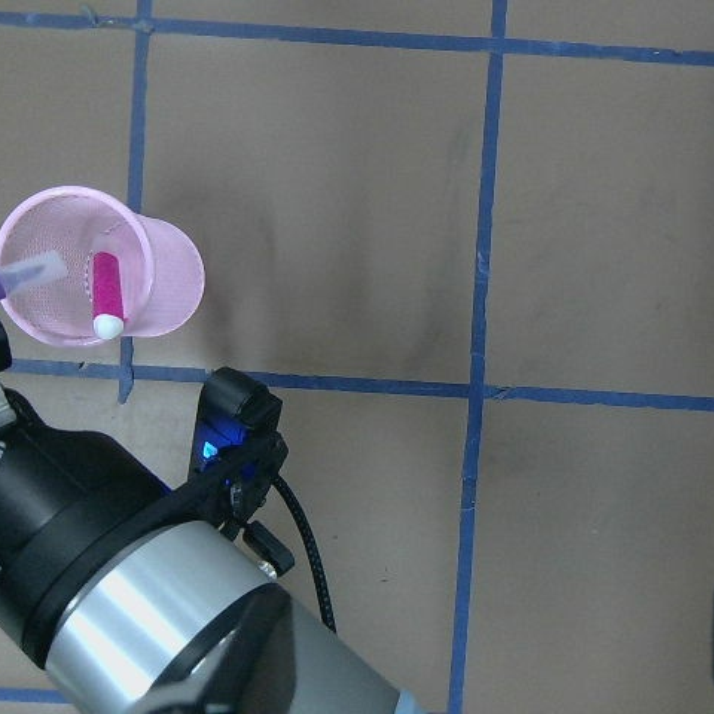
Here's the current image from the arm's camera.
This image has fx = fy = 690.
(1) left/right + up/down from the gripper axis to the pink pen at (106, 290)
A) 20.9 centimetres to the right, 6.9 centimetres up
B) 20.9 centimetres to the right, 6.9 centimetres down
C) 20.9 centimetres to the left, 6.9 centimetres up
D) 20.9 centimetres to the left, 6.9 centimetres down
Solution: C
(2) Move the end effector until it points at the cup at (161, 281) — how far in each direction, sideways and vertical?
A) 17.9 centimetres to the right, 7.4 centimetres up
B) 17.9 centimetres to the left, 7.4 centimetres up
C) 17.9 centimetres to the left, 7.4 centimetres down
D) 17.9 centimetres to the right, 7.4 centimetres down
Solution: B
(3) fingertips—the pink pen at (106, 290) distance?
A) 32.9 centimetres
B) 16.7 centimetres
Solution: A
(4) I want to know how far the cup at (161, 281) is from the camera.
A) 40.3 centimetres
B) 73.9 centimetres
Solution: A
